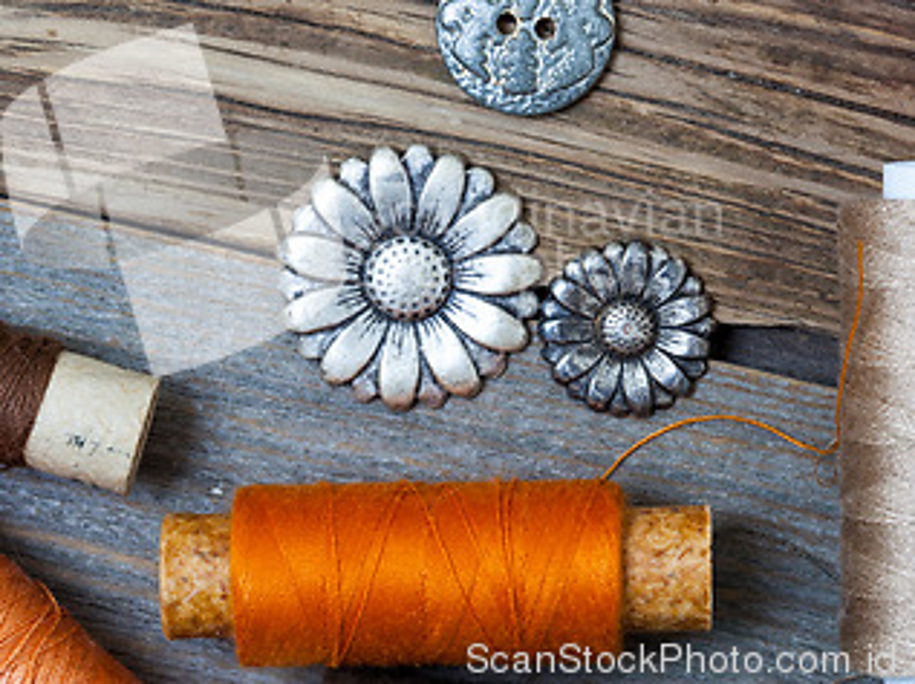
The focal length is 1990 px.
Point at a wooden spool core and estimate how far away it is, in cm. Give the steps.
Location: (648, 572)
Edges: (163, 578), (711, 567)
Span in the image = √((711 − 163)² + (578 − 567)²) = 548 px
Real span ≈ 6.3 cm
Depth = focal length × real span / span in the image = 1990 × 6.3 / 548 = 22.9 cm
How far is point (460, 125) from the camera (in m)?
0.241
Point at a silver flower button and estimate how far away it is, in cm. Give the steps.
Location: (411, 278)
Edges: (344, 165), (474, 393)
Span in the image = √((474 − 344)² + (393 − 165)²) = 262 px
Real span ≈ 3.2 cm
Depth = focal length × real span / span in the image = 1990 × 3.2 / 262 = 24.3 cm
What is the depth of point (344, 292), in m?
0.241
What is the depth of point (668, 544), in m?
0.227
